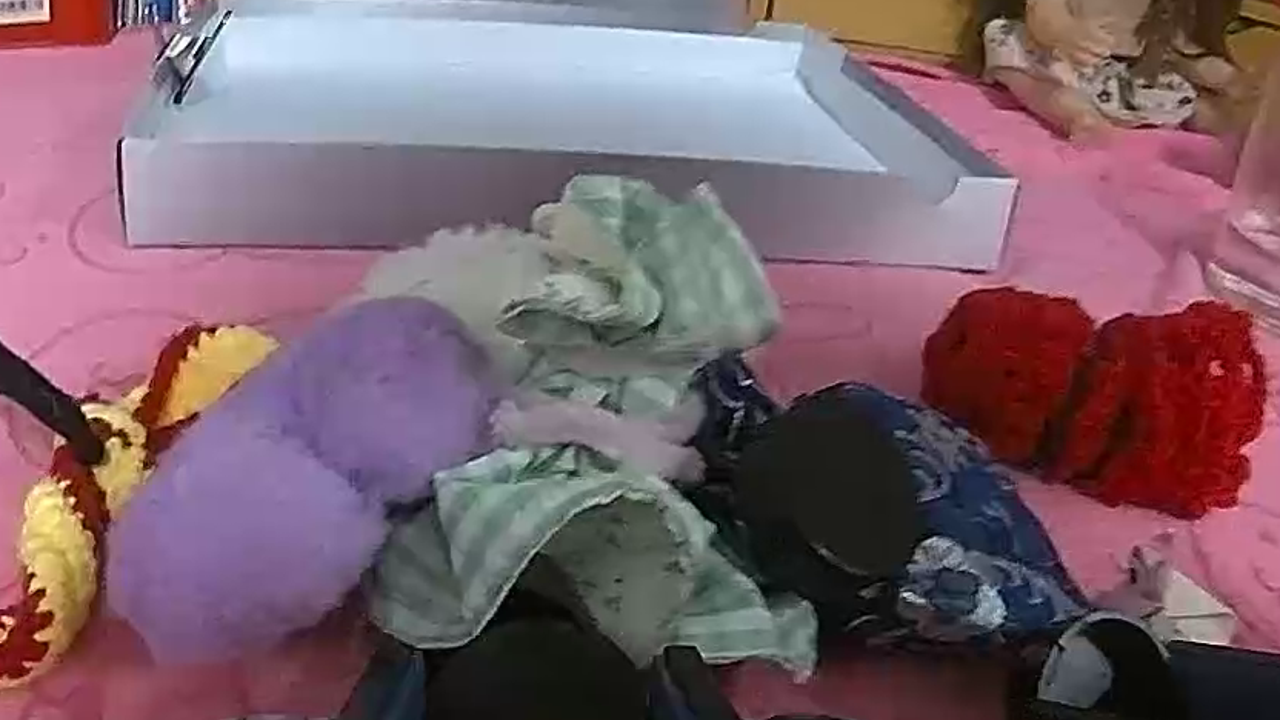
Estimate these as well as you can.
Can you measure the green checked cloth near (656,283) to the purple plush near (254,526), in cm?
7.3
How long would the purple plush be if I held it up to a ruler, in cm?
7.3
